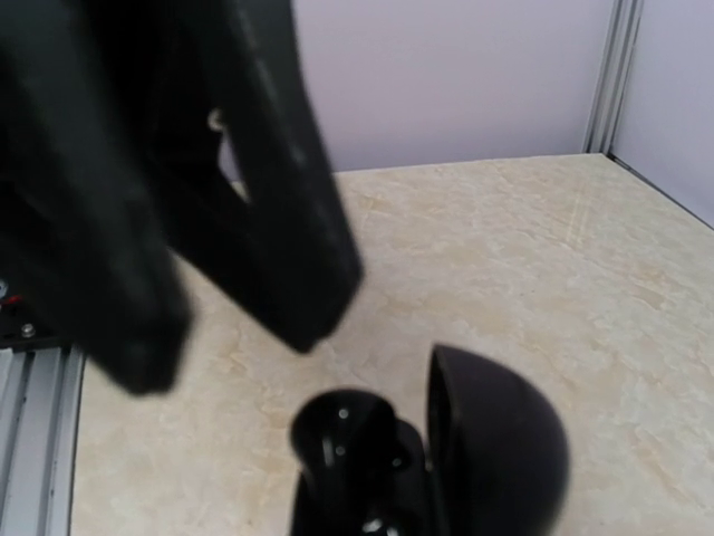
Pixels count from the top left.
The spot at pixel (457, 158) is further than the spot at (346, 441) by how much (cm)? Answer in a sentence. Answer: My estimate is 74.3 centimetres.
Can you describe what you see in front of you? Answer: Blurry black gripper fingers fill the upper left, above a cream surface with a marbled pattern. At the bottom is a black object with a rounded part standing up on its right side. Pale walls and silver metal rails border the area.
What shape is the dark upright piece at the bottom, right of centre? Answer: Roughly a half-disc, with a curved right edge
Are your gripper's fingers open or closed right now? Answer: Open, with a gap between them
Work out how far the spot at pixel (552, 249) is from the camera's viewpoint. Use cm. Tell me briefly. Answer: Estimated at 58.2 centimetres.
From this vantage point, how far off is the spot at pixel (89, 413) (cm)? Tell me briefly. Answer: Roughly 37.6 centimetres.
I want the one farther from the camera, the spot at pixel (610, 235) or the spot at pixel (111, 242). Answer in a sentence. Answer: I think the spot at pixel (610, 235).
